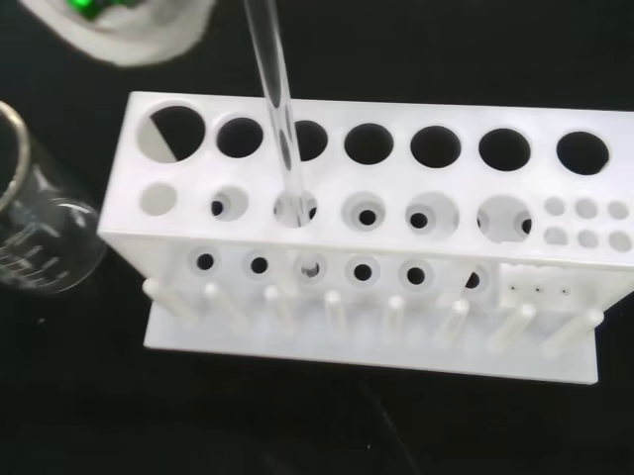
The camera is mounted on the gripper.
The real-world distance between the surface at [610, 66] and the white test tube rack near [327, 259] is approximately 0.208 metres.
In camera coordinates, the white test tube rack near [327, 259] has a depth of 0.328 metres.
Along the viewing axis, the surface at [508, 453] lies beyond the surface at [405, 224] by 0.048 metres.
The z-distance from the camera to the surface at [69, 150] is 0.371 metres.
